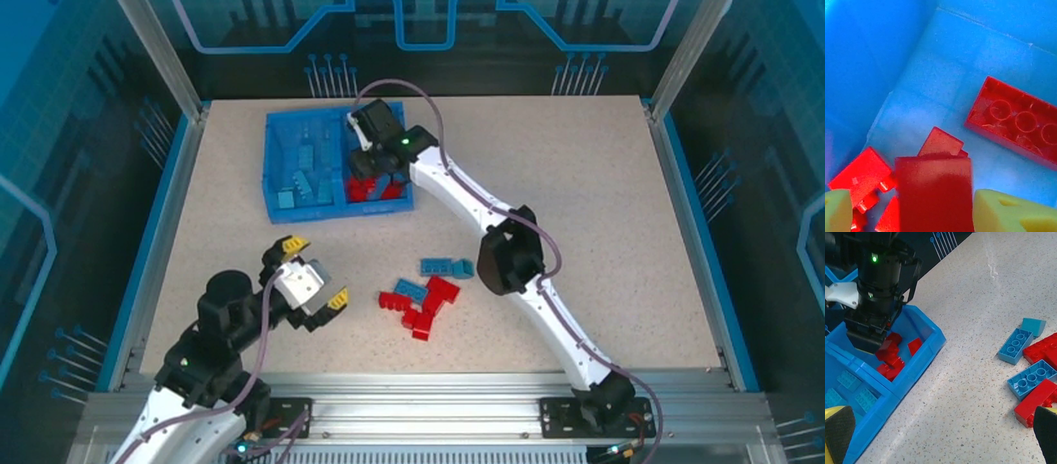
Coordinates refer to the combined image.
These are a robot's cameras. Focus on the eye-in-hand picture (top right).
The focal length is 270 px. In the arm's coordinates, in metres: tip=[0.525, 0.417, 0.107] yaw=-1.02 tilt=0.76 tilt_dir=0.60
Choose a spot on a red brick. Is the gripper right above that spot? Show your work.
Red brick: at (935, 210)
Where the gripper would land: (915, 199)
Gap right in the picture ≈ 0.009 m
Gap up in the picture ≈ -0.005 m
Picture right, in the arm's axes = (cos(yaw), sin(yaw)) = (cos(-1.02), sin(-1.02)) = (0.523, -0.852)
Picture up, in the arm's axes = (-sin(yaw), cos(yaw)) = (0.852, 0.523)
Move = gap right × picture right + gap up × picture up = 0.009 × (0.523, -0.852) + (-0.005) × (0.852, 0.523) = (0.000, -0.010) m
New position = tip + move = (0.525, 0.417) + (0.000, -0.010) = (0.525, 0.407) m
Length of the move = √(0.000² + (-0.010)²) = 0.010 m
Lined up (within 0.02 m)? 0.010 < 0.02, so yes
